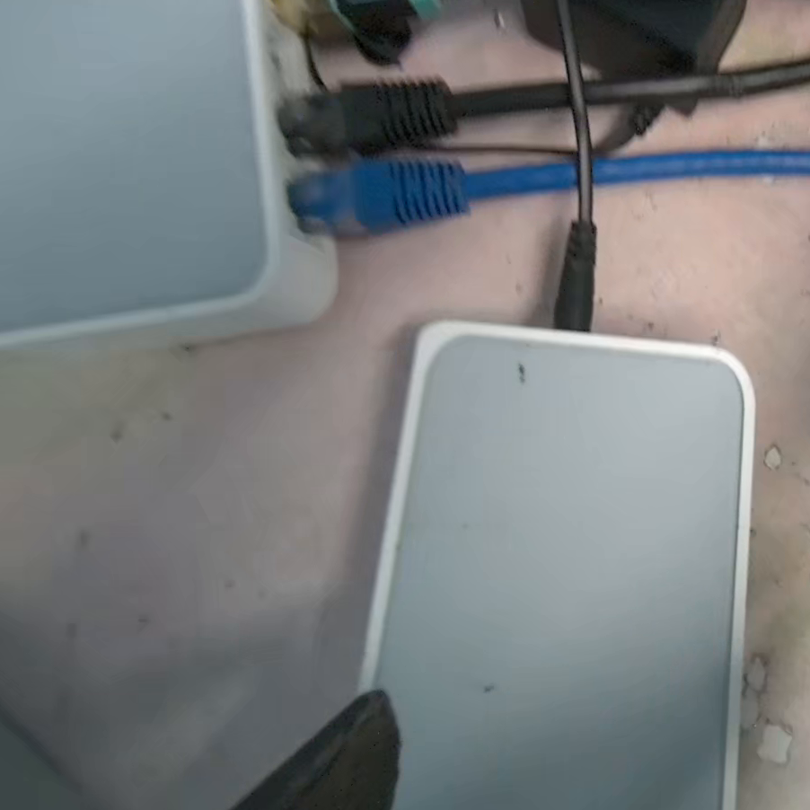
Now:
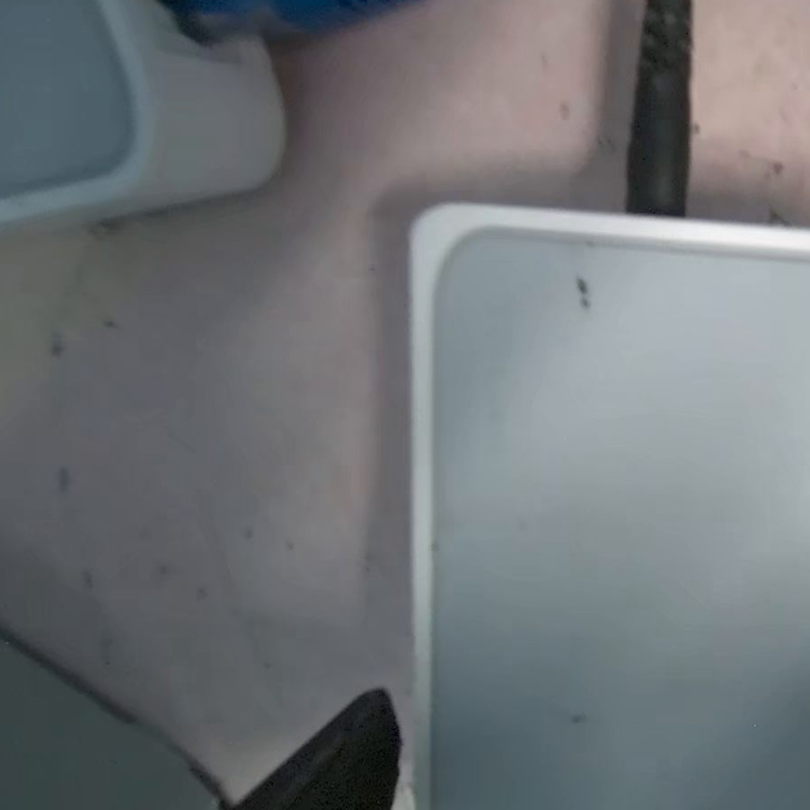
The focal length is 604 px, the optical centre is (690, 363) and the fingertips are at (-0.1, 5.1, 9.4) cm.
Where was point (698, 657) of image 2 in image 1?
[582, 632]
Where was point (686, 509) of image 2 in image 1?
[580, 519]
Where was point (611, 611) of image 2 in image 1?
[521, 595]
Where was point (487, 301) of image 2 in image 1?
[460, 377]
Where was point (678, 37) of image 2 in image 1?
[588, 244]
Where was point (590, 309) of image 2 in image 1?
[525, 383]
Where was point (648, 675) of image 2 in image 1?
[545, 648]
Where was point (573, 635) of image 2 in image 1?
[492, 613]
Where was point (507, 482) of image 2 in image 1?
[458, 499]
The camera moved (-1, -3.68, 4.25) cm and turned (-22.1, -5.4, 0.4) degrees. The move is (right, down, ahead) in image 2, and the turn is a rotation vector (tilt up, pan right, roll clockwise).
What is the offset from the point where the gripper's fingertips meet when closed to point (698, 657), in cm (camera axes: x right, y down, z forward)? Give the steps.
In image 1: (582, 632)
Lens distortion: small
Corrected for the turn = (582, 632) rotated by (22.1, 5.4, -0.4) degrees = (648, 382)
Shift in y = 382 - 657 = -275 px
Pixels from centre = 382 - 363 = 19 px
Depth = (focal length * move down - pixels from centre * move ahead) / shift = (604 * (-3.68) - 19 * 4.25) / (-275) = (-2222.72 - 80.75) / (-275) = -2303.47 / (-275) = 8.4 cm
Right of the camera ~ 0.1 cm
Down from the camera ~ 3.8 cm
Offset = (right, down, depth) - fingertips = (0.1, 3.8, 8.4) - (-0.1, 5.1, 9.4) = (0.2, -1.3, -1.0) cm
Between the fingers? maybe
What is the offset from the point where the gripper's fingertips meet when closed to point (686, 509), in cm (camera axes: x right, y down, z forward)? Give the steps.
In image 1: (580, 519)
Lens distortion: small
Corrected for the turn = (580, 519) rotated by (22.1, 5.4, -0.4) degrees = (641, 282)
Shift in y = 282 - 509 = -227 px
Pixels from centre = 282 - 363 = -81 px
Depth = (focal length * move down - pixels from centre * move ahead) / shift = (604 * (-3.68) - (-81) * 4.25) / (-227) = (-2222.72 - (-344.25)) / (-227) = -1878.47 / (-227) = 8.3 cm
Right of the camera = (x - centre x) * depth / focal length = (686 - 690) * 8.3 / 604 = -0.1 cm
Down from the camera = (y - centre y) * depth / focal length = (509 - 363) * 8.3 / 604 = 2.0 cm
Offset = (right, down, depth) - fingertips = (-0.1, 2.0, 8.3) - (-0.1, 5.1, 9.4) = (0.0, -3.1, -1.1) cm
Between the fingers? no
